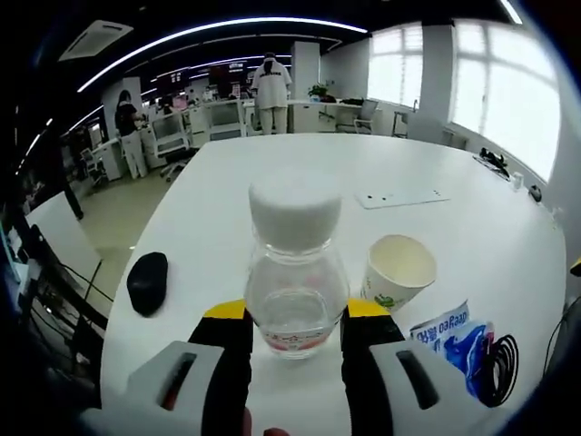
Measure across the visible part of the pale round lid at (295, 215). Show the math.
Physical size: about 3.1 cm
Edge pixels: (295, 169), (295, 251)
Apparent size = 251 - 169 = 82 px
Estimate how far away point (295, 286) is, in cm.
7.5
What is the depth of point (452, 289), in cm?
19.7
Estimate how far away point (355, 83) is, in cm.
343.6
